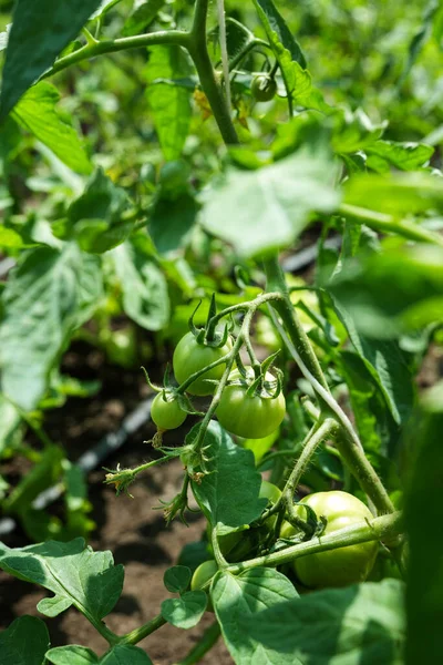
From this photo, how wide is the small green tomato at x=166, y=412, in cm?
The width across the small green tomato at x=166, y=412 works out to 2.4 cm.
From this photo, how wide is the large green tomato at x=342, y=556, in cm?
The width across the large green tomato at x=342, y=556 works out to 6.5 cm.
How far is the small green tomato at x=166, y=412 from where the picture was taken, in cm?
Measured from the camera, the small green tomato at x=166, y=412 is 68.4 cm away.
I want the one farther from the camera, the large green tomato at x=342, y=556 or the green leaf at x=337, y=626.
As for the large green tomato at x=342, y=556 and the green leaf at x=337, y=626, the farther away is the large green tomato.
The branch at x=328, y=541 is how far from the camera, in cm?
From where the picture was taken, the branch at x=328, y=541 is about 66.1 cm away.
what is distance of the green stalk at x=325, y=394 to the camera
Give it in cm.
The green stalk at x=325, y=394 lies at roughly 70.5 cm from the camera.
